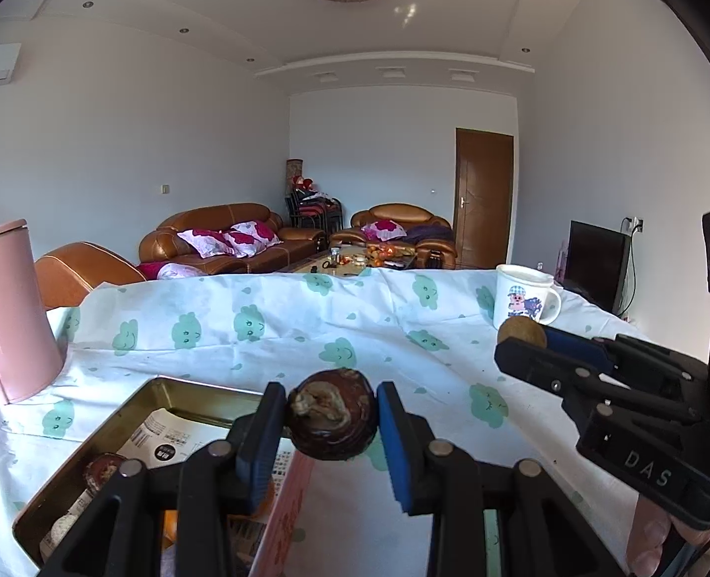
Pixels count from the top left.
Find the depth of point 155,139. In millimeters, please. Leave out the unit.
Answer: 2178
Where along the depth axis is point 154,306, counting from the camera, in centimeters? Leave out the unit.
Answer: 37.5
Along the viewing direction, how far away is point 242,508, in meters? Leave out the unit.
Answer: 0.058
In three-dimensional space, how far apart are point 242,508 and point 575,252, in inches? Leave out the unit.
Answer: 91.2
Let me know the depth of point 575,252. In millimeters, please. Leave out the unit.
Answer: 1713
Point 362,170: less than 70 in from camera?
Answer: no
